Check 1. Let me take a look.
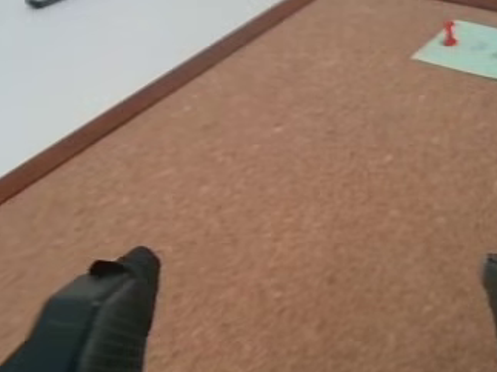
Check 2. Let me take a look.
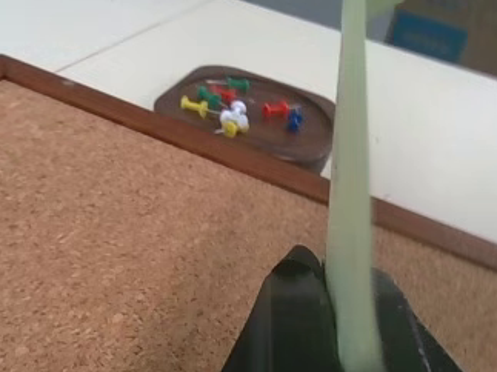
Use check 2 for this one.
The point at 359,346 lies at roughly 6.7cm from the camera.
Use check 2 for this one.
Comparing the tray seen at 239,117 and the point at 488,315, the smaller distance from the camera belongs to the point at 488,315.
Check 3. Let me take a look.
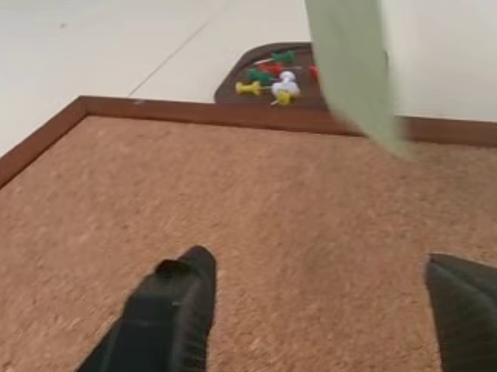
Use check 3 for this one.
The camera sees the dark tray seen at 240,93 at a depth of 33.5cm.
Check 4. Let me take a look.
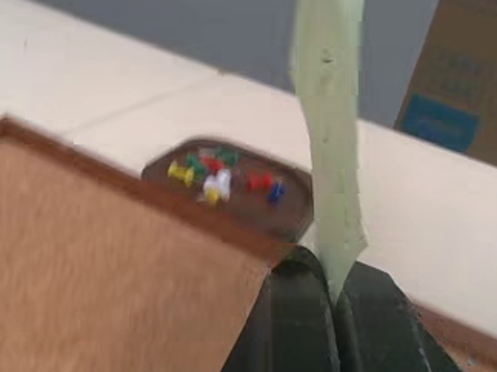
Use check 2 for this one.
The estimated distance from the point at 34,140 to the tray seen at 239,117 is 9.3cm.
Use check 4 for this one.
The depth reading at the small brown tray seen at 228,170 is 33.1cm.
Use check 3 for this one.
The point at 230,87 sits 34.3cm from the camera.
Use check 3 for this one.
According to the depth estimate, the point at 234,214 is 24.0cm from the camera.
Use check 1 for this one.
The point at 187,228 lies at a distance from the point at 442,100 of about 14.2cm.
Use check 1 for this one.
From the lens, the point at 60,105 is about 38.6cm away.
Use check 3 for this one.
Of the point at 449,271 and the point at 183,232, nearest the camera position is the point at 449,271.
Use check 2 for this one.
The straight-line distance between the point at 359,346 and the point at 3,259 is 14.6cm.
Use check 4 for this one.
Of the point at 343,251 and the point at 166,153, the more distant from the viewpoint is the point at 166,153.
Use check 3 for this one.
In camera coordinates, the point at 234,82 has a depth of 34.9cm.
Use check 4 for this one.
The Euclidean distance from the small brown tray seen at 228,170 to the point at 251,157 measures 2.9cm.
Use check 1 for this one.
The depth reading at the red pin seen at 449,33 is 34.6cm.
